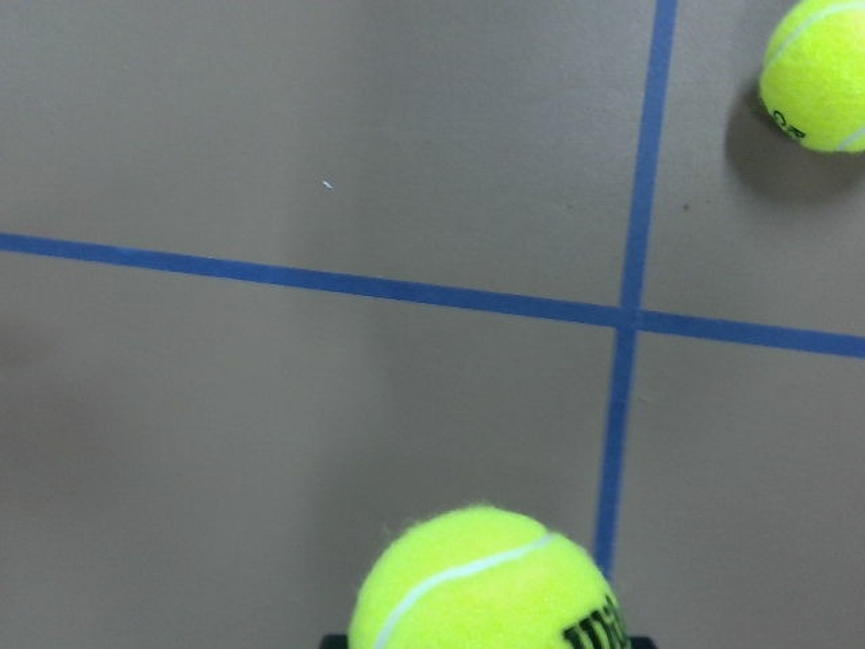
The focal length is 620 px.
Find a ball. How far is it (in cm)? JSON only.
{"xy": [476, 578], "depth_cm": 12.7}
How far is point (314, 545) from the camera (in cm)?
31.8
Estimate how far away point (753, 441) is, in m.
0.291
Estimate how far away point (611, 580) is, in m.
0.297
